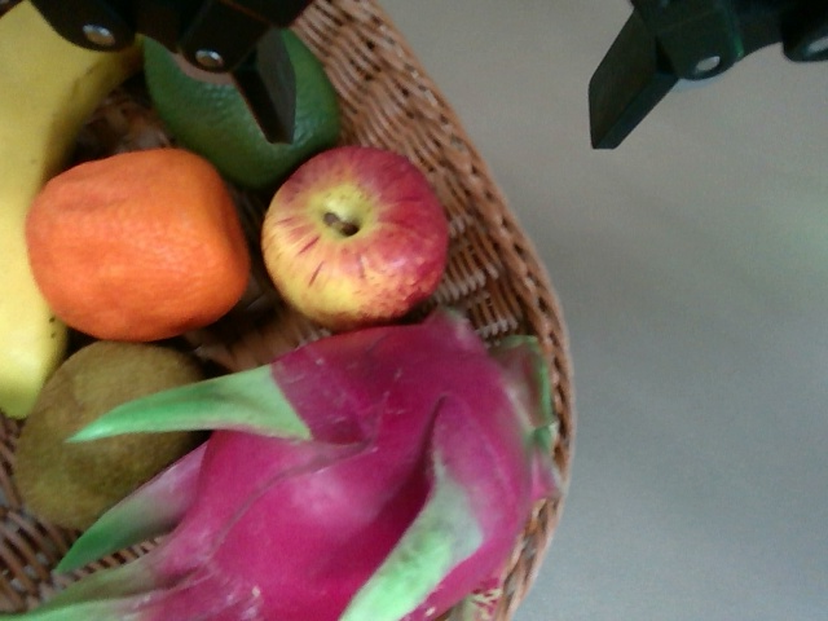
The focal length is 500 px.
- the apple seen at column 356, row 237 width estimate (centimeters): 6.7
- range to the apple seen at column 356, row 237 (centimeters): 17.0
